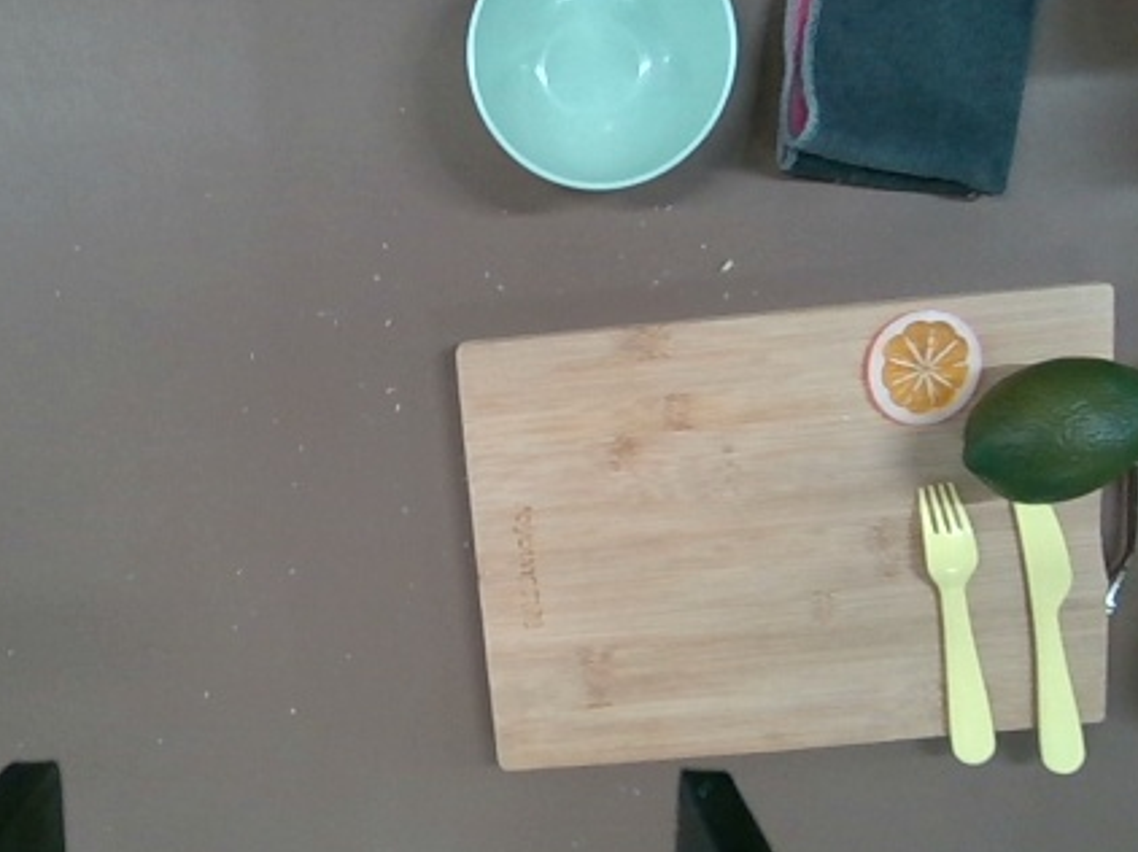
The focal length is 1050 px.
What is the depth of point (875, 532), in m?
0.541
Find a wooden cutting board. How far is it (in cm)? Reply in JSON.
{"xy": [767, 545], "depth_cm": 54.5}
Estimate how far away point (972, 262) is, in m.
0.527
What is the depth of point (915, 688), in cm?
55.7
